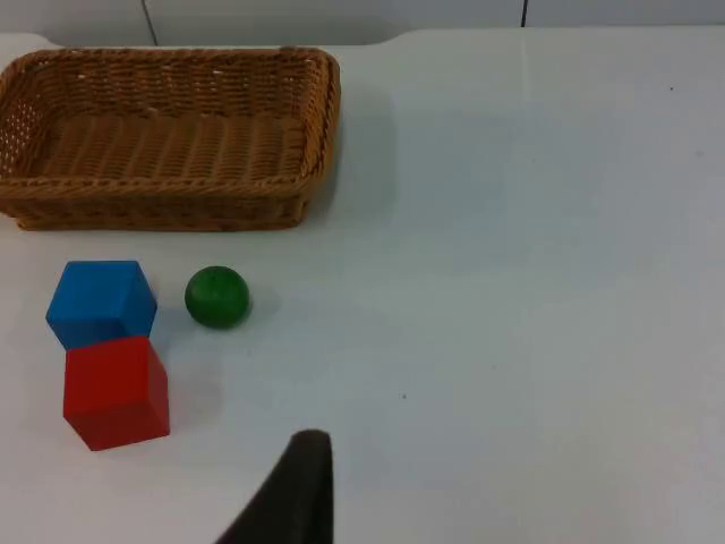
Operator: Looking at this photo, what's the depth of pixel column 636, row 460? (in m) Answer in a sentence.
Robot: Pixel column 636, row 460 lies at roughly 0.416 m from the camera.
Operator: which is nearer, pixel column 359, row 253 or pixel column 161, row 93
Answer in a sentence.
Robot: Between pixel column 359, row 253 and pixel column 161, row 93, the one more in the foreground is pixel column 359, row 253.
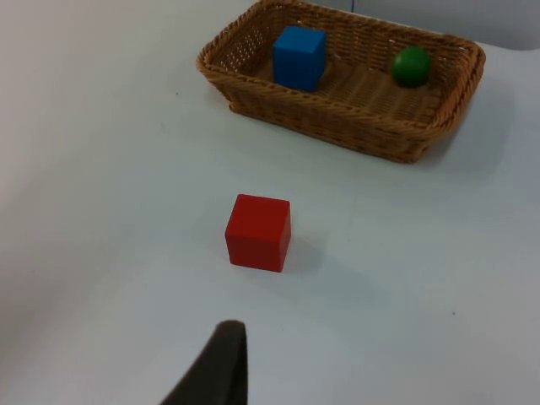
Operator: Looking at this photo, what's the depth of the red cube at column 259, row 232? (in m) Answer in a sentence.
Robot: The red cube at column 259, row 232 lies at roughly 0.441 m from the camera.
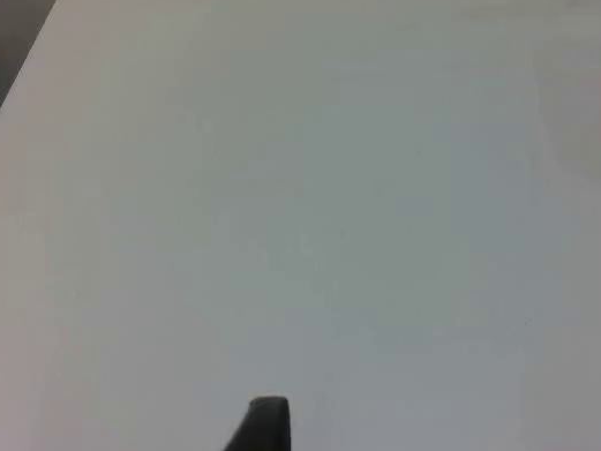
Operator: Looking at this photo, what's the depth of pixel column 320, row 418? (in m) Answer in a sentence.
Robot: Pixel column 320, row 418 lies at roughly 0.419 m from the camera.
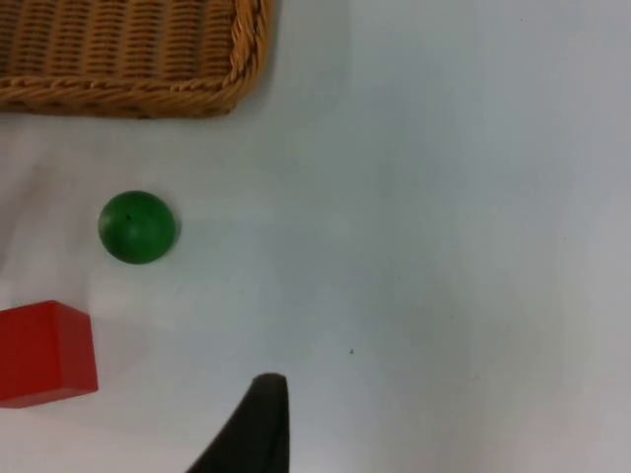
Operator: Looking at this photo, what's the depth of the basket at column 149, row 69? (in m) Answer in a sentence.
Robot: The basket at column 149, row 69 lies at roughly 0.410 m from the camera.
